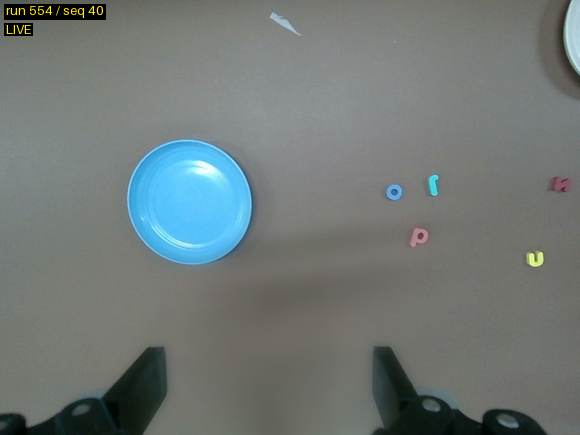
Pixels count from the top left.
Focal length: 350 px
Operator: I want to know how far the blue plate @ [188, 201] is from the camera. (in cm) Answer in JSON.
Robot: {"answer_cm": 57.0}
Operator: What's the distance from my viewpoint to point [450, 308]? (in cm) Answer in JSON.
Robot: {"answer_cm": 59.9}
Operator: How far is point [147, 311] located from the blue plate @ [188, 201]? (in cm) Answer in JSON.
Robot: {"answer_cm": 20.8}
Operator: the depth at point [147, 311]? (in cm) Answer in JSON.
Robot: {"answer_cm": 60.6}
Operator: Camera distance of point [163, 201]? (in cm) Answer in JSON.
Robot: {"answer_cm": 57.0}
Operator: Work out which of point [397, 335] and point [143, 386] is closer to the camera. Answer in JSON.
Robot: {"answer": "point [143, 386]"}
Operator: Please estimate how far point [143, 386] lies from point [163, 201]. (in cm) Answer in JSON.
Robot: {"answer_cm": 47.8}
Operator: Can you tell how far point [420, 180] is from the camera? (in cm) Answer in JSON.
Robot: {"answer_cm": 56.6}
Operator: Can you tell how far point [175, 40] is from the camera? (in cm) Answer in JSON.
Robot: {"answer_cm": 53.6}
